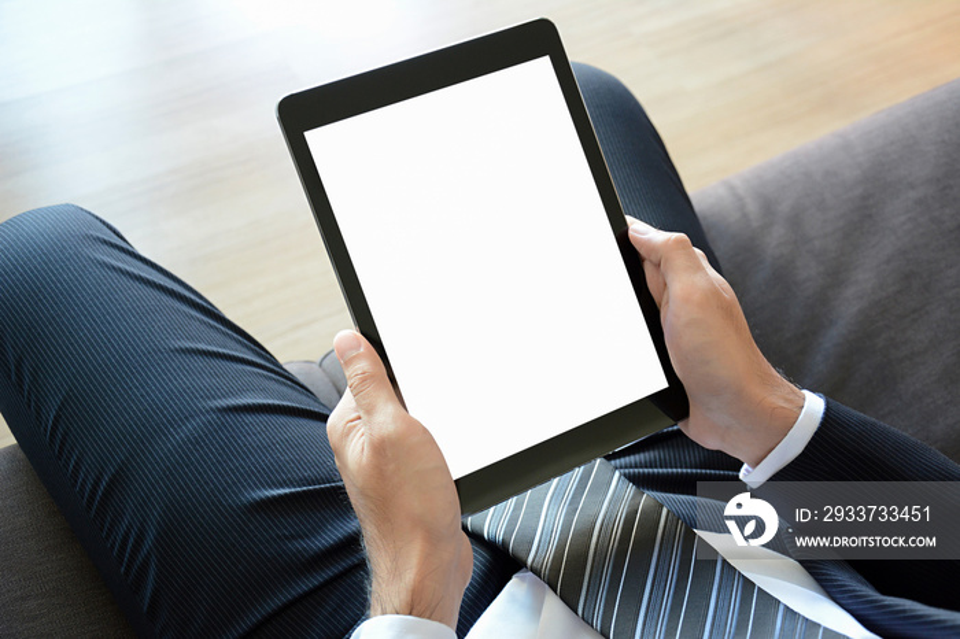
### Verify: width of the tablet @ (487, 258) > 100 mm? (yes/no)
yes

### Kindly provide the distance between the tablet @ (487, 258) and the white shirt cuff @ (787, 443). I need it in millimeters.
The tablet @ (487, 258) and the white shirt cuff @ (787, 443) sit about 195 mm from each other.

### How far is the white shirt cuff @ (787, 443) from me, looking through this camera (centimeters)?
The range from the camera to the white shirt cuff @ (787, 443) is 65.0 cm.

